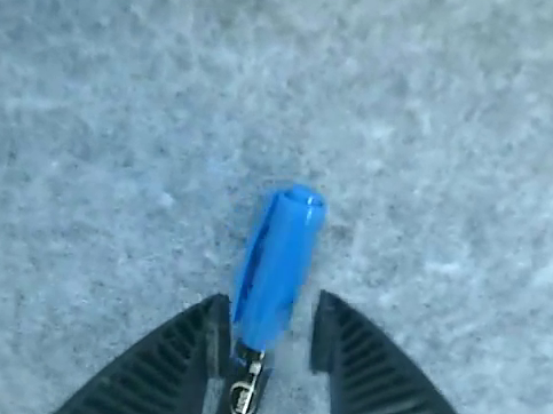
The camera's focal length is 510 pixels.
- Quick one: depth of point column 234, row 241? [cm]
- Approximately 13.7 centimeters.
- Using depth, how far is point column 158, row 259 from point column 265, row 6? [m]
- That's roughly 0.071 meters.
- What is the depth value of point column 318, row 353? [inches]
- Maybe 4.5 inches.
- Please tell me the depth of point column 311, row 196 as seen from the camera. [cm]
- Close to 12.4 centimeters.
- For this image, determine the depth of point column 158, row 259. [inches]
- About 5.5 inches from the camera.
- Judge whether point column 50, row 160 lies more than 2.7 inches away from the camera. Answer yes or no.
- Yes.
